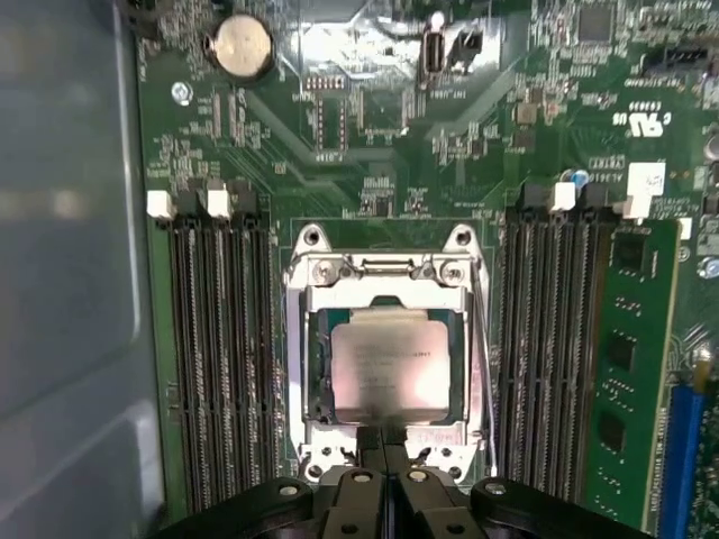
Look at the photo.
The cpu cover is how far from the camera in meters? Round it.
0.16
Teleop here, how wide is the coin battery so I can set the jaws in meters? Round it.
0.02
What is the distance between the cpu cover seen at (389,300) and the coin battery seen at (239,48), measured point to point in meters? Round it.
0.10
